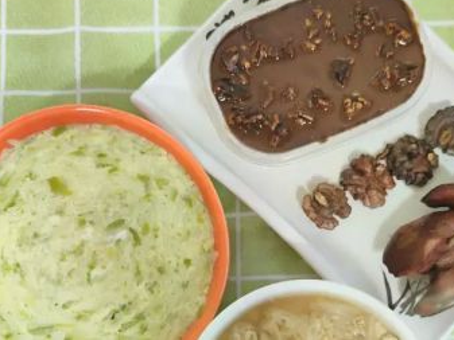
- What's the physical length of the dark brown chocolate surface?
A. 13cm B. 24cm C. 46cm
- A.
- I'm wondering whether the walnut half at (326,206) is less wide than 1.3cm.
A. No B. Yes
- A.
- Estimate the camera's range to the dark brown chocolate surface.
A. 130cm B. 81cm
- B.
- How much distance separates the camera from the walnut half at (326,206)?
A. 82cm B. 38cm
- A.
